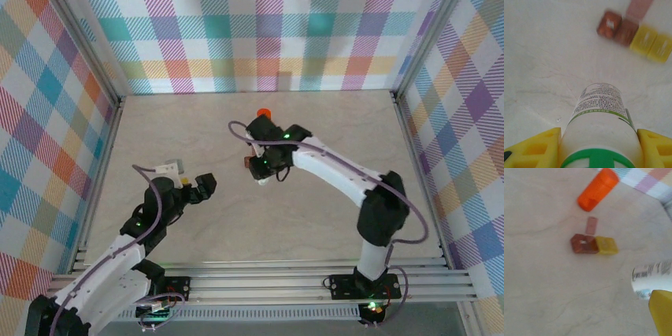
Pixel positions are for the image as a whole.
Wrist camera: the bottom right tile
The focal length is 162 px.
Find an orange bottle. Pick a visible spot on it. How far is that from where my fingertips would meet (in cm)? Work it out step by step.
Where the fingertips would meet: at (568, 299), depth ≈ 9.3 cm
Orange bottle: at (598, 188), depth ≈ 37.5 cm
Ahead = object depth - fingertip depth = 37.5 - 9.3 = 28.2 cm
Right of the fingertips ≈ 7.2 cm
Down from the fingertips ≈ -15.1 cm
Distance = √(ahead² + right² + down²) = √(28.2² + 7.2² + (-15.1)²) = 32.8 cm
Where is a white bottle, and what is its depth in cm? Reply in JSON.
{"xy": [655, 276], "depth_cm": 21.4}
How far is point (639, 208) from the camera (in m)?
0.63
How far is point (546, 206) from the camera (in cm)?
36.2
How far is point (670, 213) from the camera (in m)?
0.83
